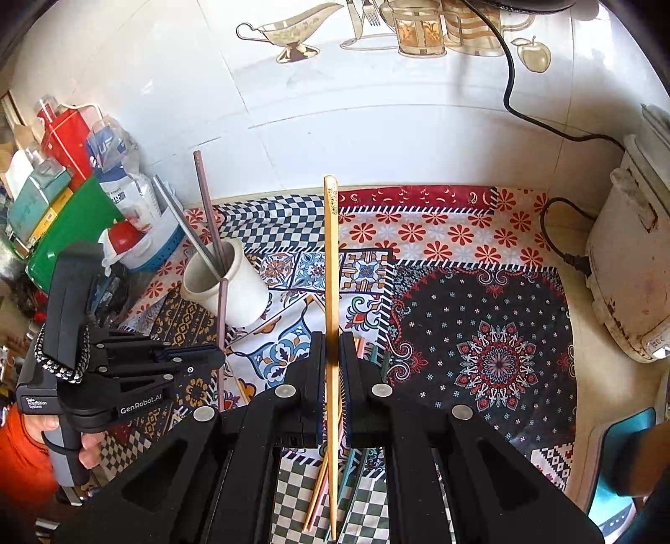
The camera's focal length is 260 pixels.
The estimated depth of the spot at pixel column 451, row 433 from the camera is 5.9 cm.
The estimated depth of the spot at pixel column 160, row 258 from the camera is 43.9 cm.
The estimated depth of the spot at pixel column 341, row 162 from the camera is 35.3 cm.
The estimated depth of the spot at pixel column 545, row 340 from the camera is 21.9 cm.
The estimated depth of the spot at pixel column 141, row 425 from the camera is 27.9 cm.
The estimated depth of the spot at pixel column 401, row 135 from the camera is 29.2 cm.
